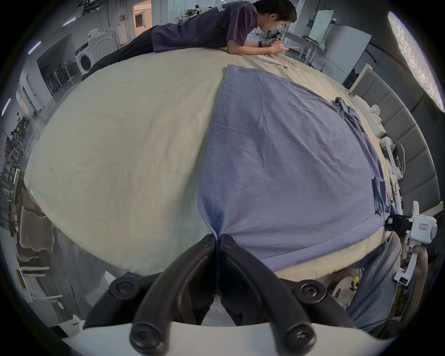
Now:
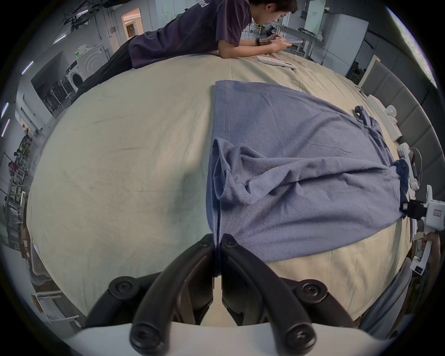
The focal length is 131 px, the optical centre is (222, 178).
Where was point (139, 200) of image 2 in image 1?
[173, 116]
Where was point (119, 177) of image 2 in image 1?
[157, 106]
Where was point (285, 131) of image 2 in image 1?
[268, 97]
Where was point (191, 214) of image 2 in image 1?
[208, 123]
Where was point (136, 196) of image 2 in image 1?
[170, 115]
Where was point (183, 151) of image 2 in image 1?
[205, 96]
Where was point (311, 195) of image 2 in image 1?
[284, 128]
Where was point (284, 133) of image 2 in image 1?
[268, 98]
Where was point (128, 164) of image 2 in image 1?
[166, 100]
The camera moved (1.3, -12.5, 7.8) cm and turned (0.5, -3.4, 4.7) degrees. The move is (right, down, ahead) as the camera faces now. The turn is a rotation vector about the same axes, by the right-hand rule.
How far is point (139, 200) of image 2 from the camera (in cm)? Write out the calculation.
Same point in image 1: (173, 116)
Lens distortion: too large to triangulate
Depth ≈ 13.2 cm
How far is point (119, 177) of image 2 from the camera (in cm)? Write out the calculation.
Same point in image 1: (157, 106)
Lens distortion: too large to triangulate
Depth ≈ 14.0 cm
